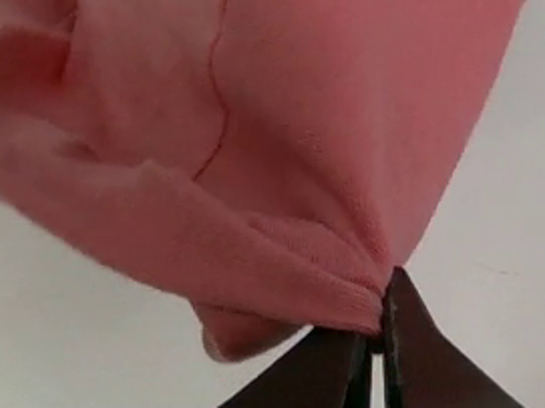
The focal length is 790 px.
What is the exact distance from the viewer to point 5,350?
37.5cm

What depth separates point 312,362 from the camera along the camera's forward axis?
0.097 metres

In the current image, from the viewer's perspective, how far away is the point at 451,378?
90 millimetres

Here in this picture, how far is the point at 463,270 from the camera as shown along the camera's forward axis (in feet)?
1.608

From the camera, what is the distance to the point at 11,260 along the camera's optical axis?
378mm

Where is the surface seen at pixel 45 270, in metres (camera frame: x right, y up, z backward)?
(-0.103, -0.030, -0.383)

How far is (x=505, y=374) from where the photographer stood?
1.645 ft

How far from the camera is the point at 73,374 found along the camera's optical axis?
15.21 inches

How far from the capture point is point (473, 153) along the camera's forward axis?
0.501m

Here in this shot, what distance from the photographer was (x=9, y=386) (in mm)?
375

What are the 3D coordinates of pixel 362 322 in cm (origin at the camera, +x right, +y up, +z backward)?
(1.3, -1.7, -11.1)

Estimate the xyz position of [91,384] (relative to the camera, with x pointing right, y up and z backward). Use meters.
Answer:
(-0.084, -0.085, -0.390)
